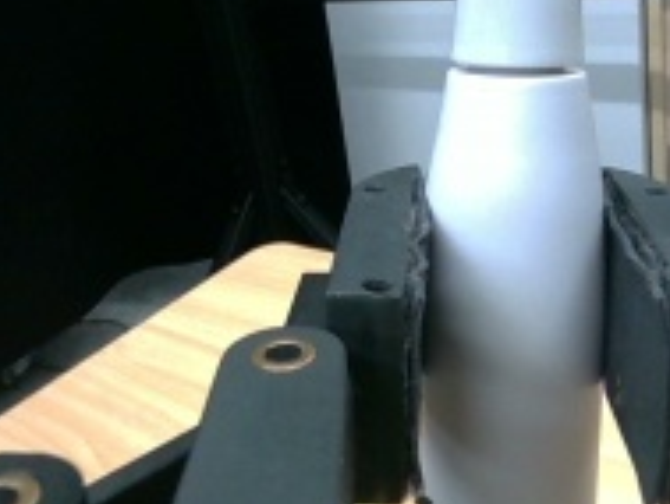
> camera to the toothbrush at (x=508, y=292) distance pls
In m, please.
0.092 m
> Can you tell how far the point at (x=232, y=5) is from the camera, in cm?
142.8 cm
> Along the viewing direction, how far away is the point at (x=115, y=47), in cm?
148.0 cm
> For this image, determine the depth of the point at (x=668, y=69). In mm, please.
1275 mm
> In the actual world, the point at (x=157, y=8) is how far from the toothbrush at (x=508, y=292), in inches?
61.4 in
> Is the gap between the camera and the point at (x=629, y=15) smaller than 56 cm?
No
